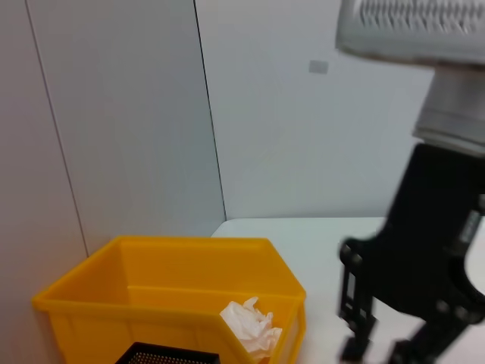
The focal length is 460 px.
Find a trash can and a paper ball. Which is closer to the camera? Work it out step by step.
Trash can: at (151, 277), depth ≈ 52.7 cm
Paper ball: at (249, 324), depth ≈ 45.2 cm
Depths: 45.2 < 52.7
Answer: paper ball
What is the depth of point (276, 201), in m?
0.863
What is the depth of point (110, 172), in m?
0.535
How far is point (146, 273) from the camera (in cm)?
52.7
